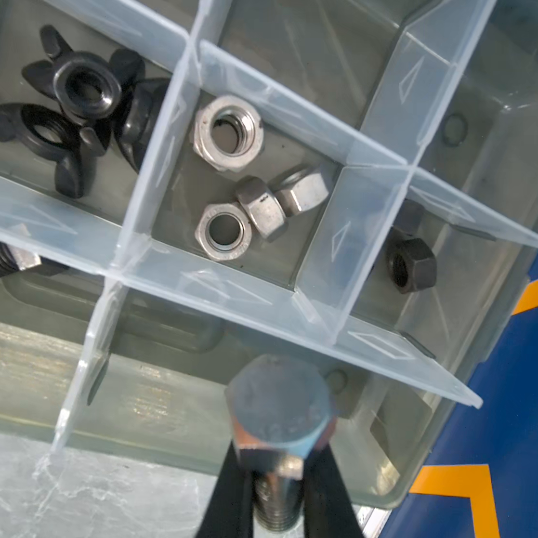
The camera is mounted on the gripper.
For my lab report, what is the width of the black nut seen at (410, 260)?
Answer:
2.4 centimetres
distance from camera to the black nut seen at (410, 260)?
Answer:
15.6 centimetres
